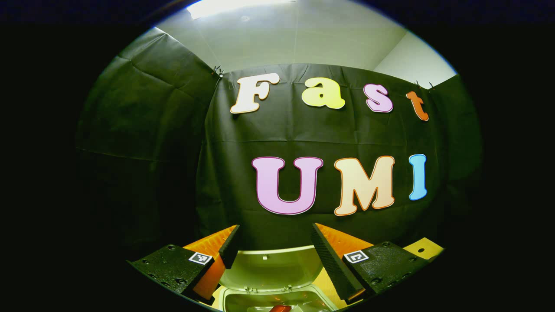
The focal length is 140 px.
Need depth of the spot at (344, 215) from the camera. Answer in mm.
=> Around 538 mm
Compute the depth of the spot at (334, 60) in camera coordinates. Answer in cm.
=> Around 65.8 cm
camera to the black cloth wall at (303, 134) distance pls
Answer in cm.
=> Around 60.8 cm
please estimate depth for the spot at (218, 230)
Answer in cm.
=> Around 65.9 cm
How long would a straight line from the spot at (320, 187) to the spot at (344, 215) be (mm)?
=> Around 209 mm
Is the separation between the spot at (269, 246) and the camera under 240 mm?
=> No
